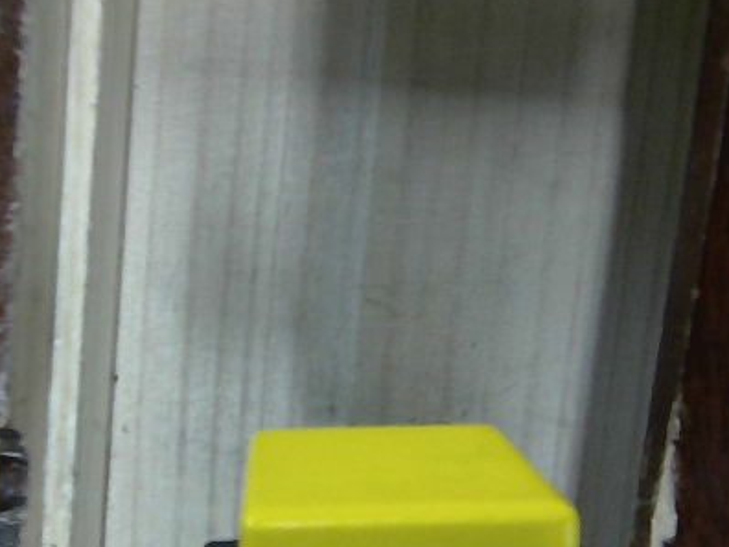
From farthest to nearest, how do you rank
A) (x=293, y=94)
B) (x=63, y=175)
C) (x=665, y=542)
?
(x=293, y=94) > (x=63, y=175) > (x=665, y=542)

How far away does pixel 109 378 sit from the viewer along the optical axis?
26.1 cm

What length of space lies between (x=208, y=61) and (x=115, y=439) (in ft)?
0.398

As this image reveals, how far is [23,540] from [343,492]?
118 mm

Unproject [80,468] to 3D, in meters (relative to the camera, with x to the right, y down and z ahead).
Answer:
(-0.080, 0.055, 0.236)

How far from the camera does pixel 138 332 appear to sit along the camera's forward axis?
26.6 cm

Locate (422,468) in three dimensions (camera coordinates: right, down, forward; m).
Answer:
(0.010, 0.035, 0.152)

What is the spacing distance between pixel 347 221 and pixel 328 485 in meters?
0.134

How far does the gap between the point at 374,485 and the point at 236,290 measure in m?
0.134

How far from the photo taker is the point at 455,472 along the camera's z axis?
0.494 feet

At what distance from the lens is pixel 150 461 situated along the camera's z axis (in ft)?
0.887

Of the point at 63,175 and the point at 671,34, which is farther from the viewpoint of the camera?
the point at 671,34

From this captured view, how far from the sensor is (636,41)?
0.269 m

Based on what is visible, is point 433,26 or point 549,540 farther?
point 433,26

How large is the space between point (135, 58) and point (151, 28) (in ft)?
0.033

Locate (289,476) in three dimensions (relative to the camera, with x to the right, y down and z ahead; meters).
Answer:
(-0.013, 0.035, 0.148)

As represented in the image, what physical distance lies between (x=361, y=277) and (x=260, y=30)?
0.265 ft

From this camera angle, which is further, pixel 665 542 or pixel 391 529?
pixel 665 542

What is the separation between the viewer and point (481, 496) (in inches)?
5.50

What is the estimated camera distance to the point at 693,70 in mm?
271

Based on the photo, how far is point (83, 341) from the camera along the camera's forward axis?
0.757 ft

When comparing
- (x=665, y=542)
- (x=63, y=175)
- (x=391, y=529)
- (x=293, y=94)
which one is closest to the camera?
(x=391, y=529)

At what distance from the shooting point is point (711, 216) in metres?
0.187
